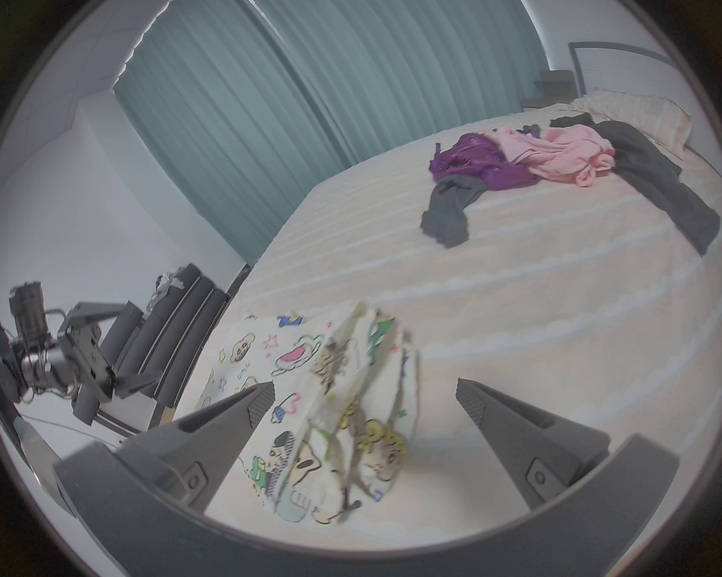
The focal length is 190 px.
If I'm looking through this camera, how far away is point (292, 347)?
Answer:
I'd estimate 21.5 centimeters.
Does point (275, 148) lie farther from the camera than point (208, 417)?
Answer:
yep
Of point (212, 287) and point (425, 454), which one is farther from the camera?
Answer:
The more distant is point (212, 287).
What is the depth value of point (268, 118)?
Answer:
105.1 centimeters, roughly.
